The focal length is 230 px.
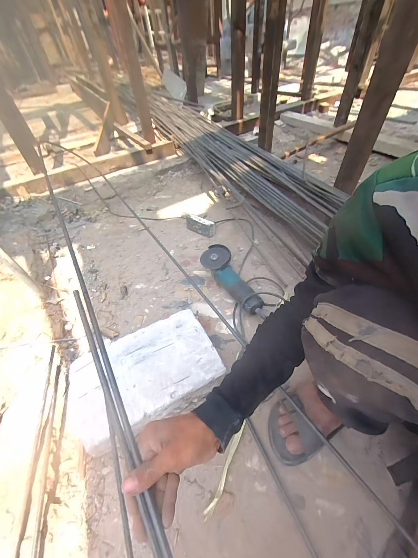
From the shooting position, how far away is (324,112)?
1749mm

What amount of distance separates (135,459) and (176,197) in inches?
46.01

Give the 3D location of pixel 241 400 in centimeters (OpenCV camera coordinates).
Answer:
(4.5, 16.8, 31.6)

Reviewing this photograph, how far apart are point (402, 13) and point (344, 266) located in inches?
32.18

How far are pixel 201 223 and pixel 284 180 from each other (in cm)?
39.4

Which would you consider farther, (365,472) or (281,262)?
(281,262)

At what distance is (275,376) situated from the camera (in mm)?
341

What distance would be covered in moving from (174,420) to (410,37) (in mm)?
1057

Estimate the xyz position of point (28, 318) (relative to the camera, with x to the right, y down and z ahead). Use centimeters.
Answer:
(-57.3, 12.5, 72.2)

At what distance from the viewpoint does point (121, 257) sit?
0.943 m

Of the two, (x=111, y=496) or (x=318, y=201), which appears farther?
(x=318, y=201)

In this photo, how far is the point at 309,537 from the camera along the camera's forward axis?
0.393 metres

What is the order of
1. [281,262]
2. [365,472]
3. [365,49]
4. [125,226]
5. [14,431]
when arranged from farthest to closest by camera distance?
[365,49], [125,226], [281,262], [14,431], [365,472]

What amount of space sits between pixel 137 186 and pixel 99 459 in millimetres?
1228

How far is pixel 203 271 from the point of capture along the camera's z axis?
0.840 meters

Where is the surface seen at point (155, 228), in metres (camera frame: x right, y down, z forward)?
(-0.249, -0.232, 1.052)

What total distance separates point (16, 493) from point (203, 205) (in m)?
1.100

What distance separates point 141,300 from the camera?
2.544ft

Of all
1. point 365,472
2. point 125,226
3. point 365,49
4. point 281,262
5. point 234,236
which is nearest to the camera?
point 365,472

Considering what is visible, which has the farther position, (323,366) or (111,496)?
(111,496)

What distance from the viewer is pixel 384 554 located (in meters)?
0.366

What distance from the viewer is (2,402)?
537 millimetres

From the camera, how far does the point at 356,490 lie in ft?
1.413
